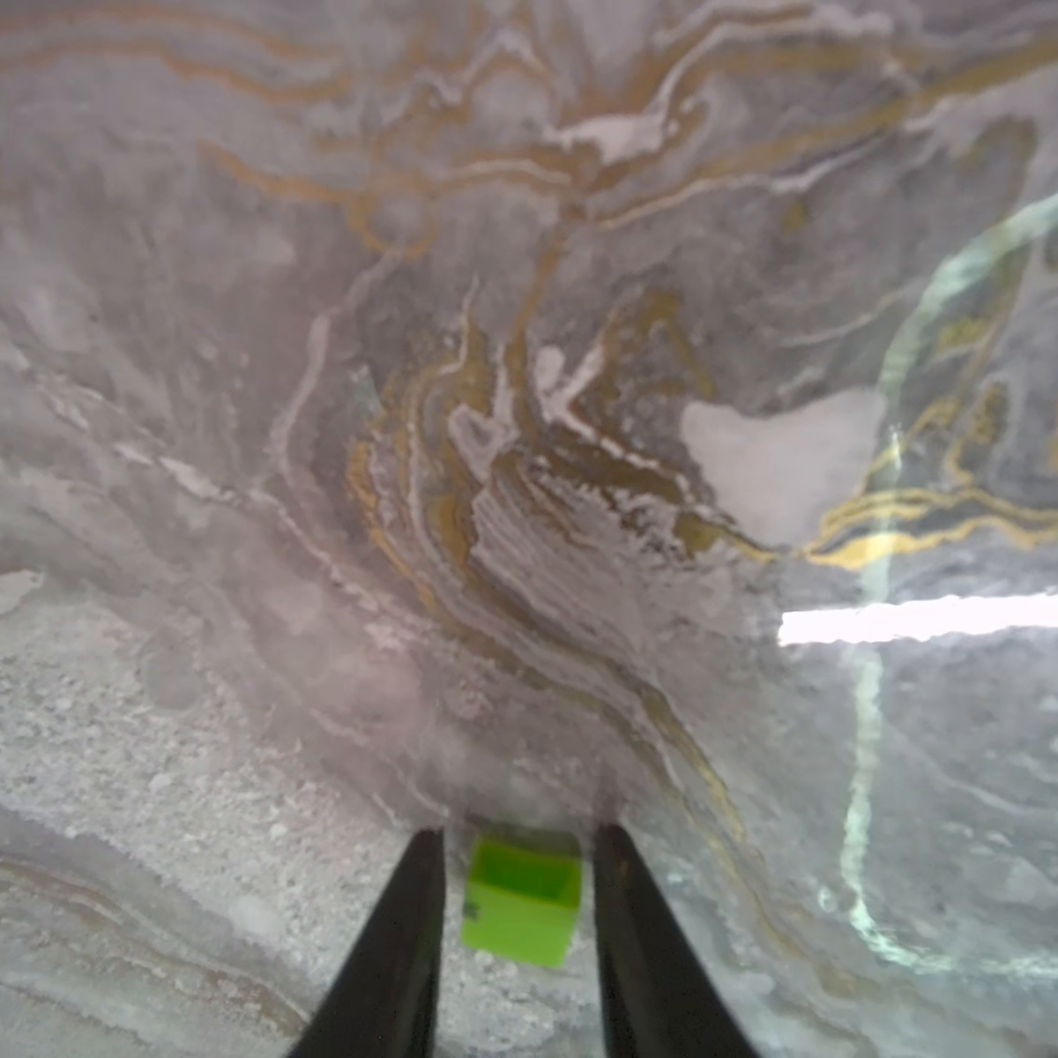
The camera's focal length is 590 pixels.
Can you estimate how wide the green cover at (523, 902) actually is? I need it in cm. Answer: Looks like 1.8 cm.
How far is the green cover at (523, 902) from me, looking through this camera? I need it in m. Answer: About 0.094 m from the camera.
